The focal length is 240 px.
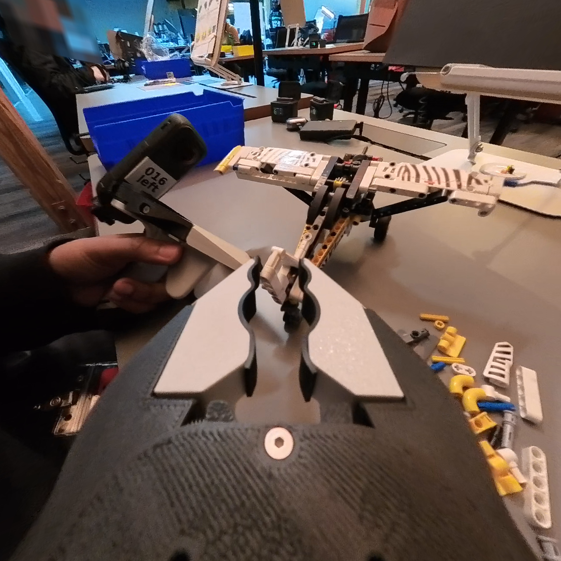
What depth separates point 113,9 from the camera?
402.1 centimetres

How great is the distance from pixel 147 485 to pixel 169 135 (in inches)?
9.77

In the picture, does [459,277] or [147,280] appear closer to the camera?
[147,280]

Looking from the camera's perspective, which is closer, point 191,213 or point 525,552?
point 525,552

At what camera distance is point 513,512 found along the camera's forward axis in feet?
0.422

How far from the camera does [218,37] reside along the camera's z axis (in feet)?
3.072

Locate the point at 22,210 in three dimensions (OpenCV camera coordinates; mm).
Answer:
(-2127, -578, 1944)

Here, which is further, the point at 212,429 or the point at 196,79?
the point at 196,79

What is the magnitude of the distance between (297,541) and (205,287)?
0.204m

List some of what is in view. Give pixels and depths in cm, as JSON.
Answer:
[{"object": "blue bin", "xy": [131, 130], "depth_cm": 40.0}, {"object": "table", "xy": [455, 273], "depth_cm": 25.6}]

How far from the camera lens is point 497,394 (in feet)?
0.540

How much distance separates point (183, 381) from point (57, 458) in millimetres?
257

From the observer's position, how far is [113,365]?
285mm

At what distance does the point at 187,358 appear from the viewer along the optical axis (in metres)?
0.073

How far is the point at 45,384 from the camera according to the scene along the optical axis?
10.26 inches

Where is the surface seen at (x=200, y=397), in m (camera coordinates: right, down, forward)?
(-0.021, 0.031, 0.063)

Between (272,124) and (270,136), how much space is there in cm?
12.1

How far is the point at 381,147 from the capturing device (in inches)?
21.41
